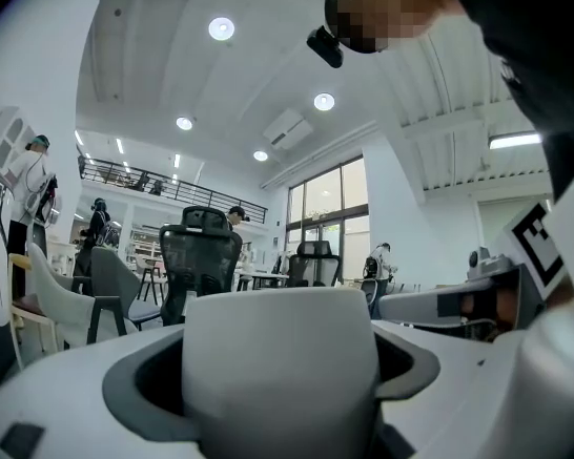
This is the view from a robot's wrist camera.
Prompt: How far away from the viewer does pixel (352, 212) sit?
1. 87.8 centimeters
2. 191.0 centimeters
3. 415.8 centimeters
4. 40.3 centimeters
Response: 3

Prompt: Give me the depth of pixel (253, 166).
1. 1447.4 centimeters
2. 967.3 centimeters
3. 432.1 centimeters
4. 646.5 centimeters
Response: 4

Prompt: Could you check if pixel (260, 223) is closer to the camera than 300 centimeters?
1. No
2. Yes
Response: 1

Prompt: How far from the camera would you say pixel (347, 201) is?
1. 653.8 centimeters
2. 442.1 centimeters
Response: 2

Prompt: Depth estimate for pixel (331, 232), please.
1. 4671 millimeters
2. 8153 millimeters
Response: 1

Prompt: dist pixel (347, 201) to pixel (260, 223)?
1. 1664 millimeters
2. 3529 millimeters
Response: 2

